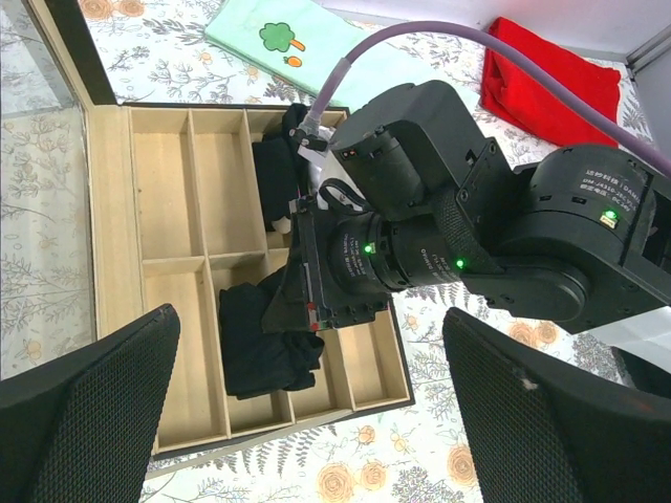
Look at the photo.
The distance from the camera to the spot at <476, 111> exceeds that to the spot at <93, 308> by 29.7 centimetres.
